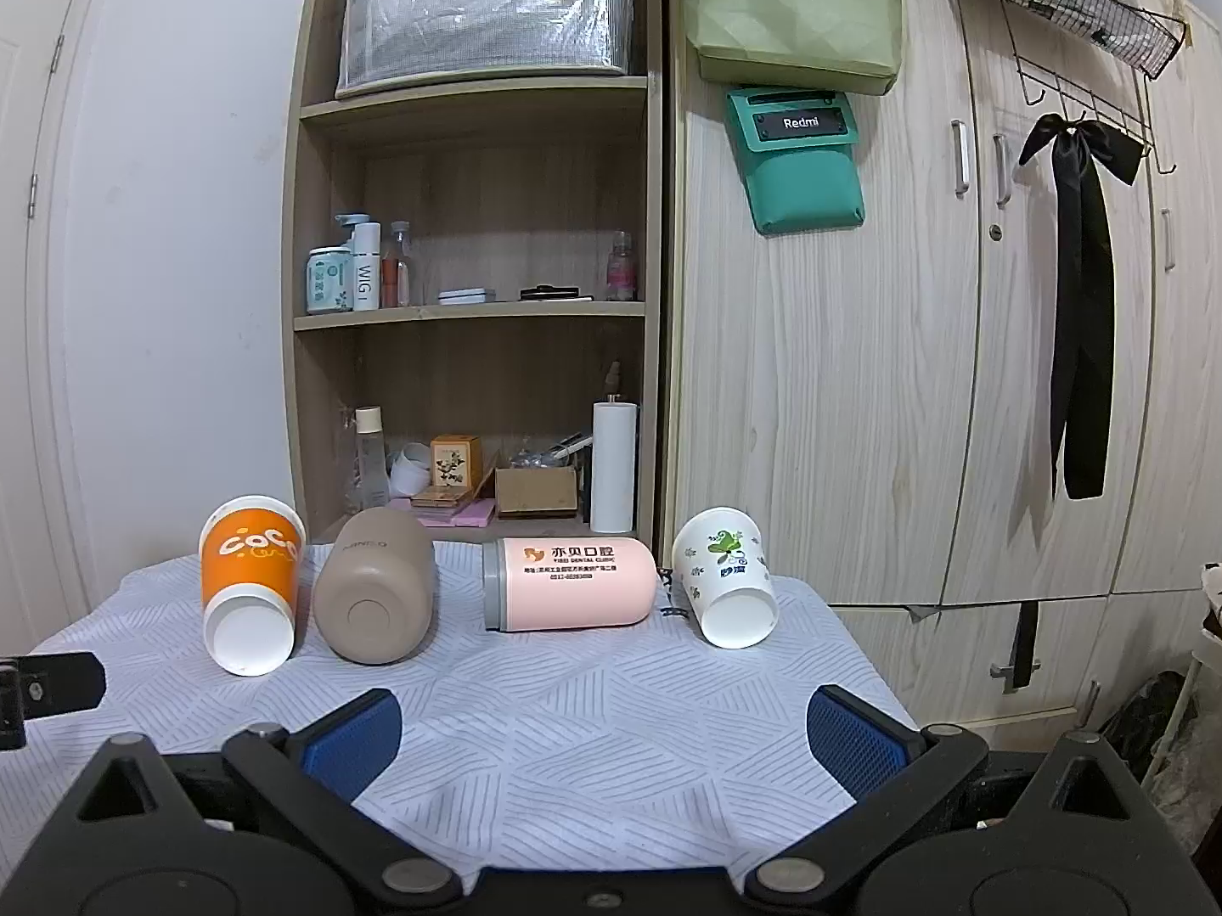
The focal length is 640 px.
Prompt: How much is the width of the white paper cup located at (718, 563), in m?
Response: approximately 0.057 m

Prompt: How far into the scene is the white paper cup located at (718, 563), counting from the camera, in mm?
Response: approximately 407 mm

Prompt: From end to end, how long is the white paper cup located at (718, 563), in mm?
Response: approximately 100 mm

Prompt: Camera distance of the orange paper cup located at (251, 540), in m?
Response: approximately 0.382 m

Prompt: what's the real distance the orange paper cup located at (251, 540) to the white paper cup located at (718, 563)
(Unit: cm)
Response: approximately 31.3 cm

